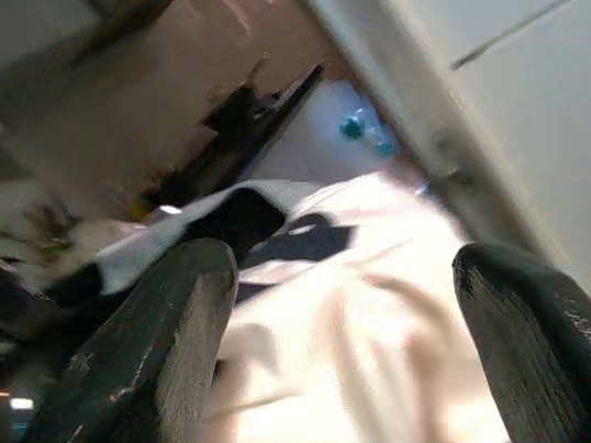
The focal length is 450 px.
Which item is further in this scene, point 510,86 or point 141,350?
point 510,86

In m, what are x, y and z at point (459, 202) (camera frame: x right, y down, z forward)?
(0.133, -0.015, 0.354)

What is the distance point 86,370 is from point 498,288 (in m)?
0.069

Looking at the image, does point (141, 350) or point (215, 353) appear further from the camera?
point (215, 353)

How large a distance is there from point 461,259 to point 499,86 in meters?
0.248

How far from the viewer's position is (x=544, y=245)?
0.362 meters

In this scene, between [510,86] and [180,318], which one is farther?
[510,86]

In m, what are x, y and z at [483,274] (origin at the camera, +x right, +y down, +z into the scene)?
(0.037, 0.010, 0.086)

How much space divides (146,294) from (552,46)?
297mm

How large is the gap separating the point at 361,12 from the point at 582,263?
271 mm

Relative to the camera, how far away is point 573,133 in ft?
0.984

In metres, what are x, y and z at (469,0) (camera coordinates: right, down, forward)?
(0.109, -0.138, 0.270)

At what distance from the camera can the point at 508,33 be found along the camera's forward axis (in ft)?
0.901

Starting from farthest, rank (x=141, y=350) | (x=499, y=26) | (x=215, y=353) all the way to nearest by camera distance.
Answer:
(x=499, y=26) > (x=215, y=353) > (x=141, y=350)

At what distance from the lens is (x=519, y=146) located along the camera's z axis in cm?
31.9

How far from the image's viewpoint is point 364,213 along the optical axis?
25.5 cm

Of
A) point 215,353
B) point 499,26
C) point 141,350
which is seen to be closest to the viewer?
point 141,350

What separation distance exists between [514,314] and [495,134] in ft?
0.916

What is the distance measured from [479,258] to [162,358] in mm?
62

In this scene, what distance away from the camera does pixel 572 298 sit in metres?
0.068

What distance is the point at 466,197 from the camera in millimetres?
350

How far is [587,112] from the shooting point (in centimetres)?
28.9

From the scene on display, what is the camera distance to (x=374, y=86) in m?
0.319
